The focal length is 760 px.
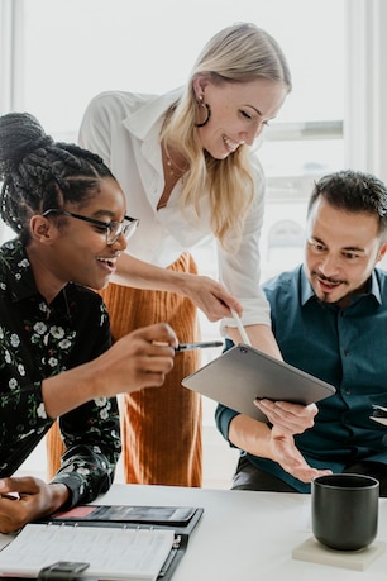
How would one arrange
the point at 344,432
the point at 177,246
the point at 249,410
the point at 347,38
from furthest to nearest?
1. the point at 347,38
2. the point at 177,246
3. the point at 344,432
4. the point at 249,410

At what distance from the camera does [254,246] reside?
2.05 m

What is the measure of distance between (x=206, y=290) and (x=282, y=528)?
2.31 feet

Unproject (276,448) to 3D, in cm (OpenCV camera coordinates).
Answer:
(16, 30, 146)

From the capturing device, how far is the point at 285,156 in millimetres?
2902

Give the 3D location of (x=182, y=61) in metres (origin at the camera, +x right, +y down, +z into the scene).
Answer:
(-0.04, -0.88, 2.95)

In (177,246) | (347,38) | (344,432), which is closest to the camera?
(344,432)

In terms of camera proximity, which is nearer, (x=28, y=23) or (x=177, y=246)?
(x=177, y=246)

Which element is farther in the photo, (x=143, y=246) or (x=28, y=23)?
(x=28, y=23)

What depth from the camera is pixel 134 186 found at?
1.94m

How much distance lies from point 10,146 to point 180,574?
93cm

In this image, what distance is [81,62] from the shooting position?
304 centimetres

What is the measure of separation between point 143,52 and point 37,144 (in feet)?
5.16

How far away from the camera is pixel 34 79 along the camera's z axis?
3.08 m

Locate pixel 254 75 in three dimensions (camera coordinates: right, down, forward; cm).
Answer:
(14, -50, 178)

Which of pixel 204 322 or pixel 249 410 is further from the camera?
pixel 204 322

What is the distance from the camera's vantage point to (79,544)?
3.31 ft

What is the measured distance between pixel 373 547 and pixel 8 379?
2.19ft

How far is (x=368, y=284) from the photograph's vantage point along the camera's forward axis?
1.87 metres

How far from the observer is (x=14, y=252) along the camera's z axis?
4.78 feet

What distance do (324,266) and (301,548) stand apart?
897mm

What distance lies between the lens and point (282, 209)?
290 cm

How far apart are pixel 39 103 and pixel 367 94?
129 centimetres
